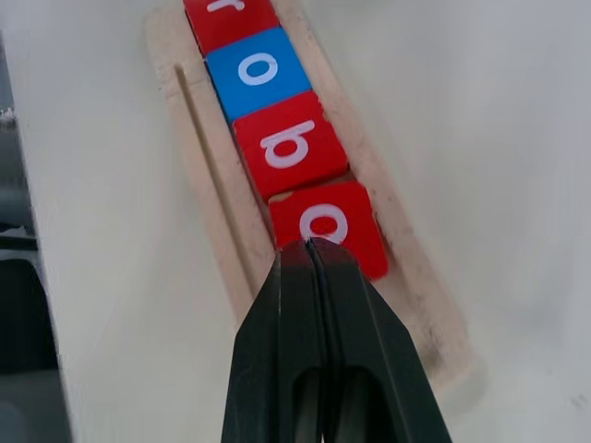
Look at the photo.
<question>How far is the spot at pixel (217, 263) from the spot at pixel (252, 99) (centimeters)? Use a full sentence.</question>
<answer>The Euclidean distance from the spot at pixel (217, 263) to the spot at pixel (252, 99) measures 6.0 cm.</answer>
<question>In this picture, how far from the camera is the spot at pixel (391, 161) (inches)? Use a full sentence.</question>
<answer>The estimated depth of the spot at pixel (391, 161) from the camera is 4.9 in.</answer>
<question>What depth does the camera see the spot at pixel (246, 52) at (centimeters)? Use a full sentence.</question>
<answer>In this image, the depth of the spot at pixel (246, 52) is roughly 13.8 cm.</answer>
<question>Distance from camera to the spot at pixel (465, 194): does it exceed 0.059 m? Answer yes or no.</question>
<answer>yes</answer>
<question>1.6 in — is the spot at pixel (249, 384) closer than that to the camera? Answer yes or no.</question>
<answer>no</answer>
